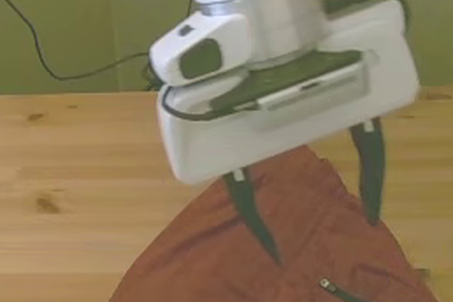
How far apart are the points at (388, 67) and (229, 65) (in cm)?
12.9
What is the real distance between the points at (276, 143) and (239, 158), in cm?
3.0
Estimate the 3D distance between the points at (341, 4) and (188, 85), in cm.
13.2
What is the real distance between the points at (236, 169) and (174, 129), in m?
0.065
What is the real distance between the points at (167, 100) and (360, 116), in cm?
15.1
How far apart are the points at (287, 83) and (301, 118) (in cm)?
2.9
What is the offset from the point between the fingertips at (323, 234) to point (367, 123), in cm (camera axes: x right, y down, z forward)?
2.7, -9.2, -3.9
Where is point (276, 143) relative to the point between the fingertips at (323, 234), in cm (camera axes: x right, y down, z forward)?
-4.7, -7.7, -5.5
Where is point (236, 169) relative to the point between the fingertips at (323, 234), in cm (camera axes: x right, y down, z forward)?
-7.7, -5.6, -4.6
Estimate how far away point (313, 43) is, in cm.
47.5
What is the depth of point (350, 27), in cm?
49.9
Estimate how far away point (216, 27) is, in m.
0.471
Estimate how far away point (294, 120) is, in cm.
51.3
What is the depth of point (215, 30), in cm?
46.9
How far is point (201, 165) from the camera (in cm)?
51.1
